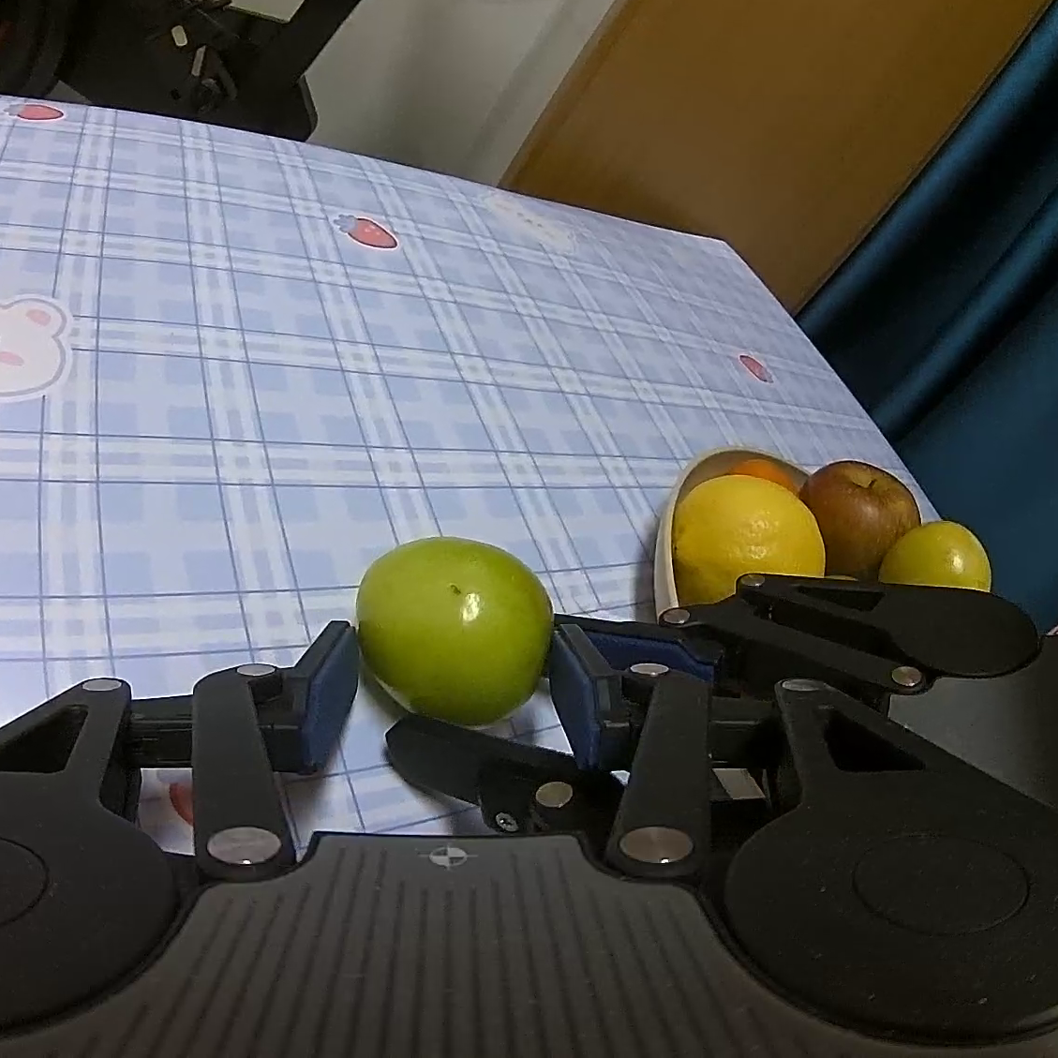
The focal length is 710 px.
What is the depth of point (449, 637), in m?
0.14
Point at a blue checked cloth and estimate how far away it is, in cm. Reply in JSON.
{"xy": [324, 357], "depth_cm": 24.0}
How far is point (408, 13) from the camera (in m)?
0.97
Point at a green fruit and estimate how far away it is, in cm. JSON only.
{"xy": [454, 619], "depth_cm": 14.1}
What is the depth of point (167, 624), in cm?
15.5
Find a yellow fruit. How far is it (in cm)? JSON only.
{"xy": [736, 522], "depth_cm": 20.6}
